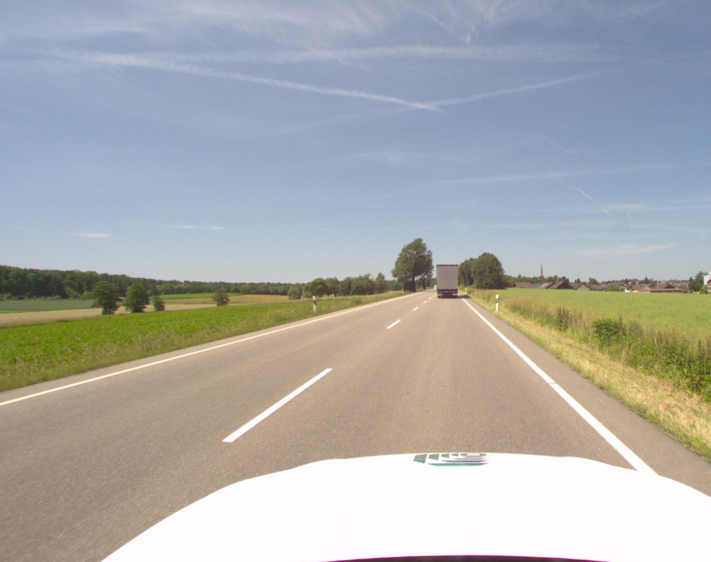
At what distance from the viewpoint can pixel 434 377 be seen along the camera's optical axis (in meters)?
7.33

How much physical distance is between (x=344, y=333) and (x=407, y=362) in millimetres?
6173

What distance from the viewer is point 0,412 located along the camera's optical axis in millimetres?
6695

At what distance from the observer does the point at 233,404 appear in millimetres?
6397

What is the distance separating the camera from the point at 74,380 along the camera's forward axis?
8639mm

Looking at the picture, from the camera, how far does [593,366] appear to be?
7.36 metres

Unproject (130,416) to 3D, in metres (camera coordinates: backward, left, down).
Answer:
(-6.08, 2.63, 1.62)

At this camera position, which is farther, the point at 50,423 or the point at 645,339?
the point at 645,339

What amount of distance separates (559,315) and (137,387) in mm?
13393

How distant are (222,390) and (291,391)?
105cm

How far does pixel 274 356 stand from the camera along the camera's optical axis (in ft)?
34.8

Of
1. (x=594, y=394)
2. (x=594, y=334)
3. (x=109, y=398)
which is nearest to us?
(x=594, y=394)

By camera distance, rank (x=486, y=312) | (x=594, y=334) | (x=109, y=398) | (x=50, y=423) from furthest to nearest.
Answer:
(x=486, y=312) > (x=594, y=334) > (x=109, y=398) > (x=50, y=423)

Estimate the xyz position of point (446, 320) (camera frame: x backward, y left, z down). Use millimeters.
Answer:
(-19234, -4106, 1719)

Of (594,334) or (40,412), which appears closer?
(40,412)

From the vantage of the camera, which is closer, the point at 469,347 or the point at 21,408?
the point at 21,408

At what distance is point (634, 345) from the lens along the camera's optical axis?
9.49 meters

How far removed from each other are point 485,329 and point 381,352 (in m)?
5.72

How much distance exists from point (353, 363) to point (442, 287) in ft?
141

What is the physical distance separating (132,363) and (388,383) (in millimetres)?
5931

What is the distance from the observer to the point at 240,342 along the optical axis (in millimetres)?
13483

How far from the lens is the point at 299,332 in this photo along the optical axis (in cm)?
1600

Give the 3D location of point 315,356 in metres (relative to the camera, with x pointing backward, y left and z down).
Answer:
(-10.27, 0.78, 1.65)
